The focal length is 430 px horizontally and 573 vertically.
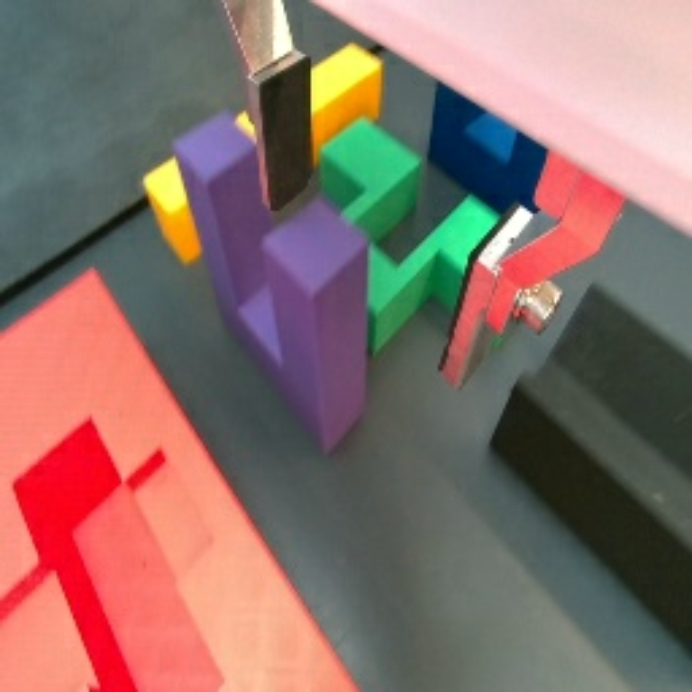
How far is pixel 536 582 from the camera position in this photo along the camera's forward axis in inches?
7.83

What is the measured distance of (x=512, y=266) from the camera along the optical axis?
0.097 m

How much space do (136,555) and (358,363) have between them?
12.6 cm

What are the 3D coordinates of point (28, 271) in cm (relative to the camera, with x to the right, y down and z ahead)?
(-21.1, -4.0, 28.5)

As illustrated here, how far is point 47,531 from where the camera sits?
0.179 meters

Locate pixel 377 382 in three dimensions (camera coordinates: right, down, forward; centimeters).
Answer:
(2.3, 1.5, 25.1)

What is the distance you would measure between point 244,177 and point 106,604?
15.9cm

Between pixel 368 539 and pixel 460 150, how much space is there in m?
0.223

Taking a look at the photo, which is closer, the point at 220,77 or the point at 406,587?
the point at 406,587

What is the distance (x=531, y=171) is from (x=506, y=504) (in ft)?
0.532

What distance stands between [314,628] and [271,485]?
8.6 cm

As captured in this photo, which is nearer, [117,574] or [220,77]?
[117,574]

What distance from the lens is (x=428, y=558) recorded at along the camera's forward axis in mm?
205

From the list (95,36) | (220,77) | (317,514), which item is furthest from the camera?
(220,77)

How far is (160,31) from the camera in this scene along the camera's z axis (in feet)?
1.049

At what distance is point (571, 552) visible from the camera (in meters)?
0.204

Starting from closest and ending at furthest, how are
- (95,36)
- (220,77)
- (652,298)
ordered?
(652,298) → (95,36) → (220,77)

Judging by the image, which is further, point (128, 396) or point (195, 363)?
point (195, 363)

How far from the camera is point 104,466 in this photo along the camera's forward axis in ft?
0.660

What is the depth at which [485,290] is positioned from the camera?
104mm

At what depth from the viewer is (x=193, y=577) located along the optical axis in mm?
152

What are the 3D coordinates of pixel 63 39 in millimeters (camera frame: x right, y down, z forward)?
(-189, -160, 289)

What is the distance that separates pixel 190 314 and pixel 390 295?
0.432 ft
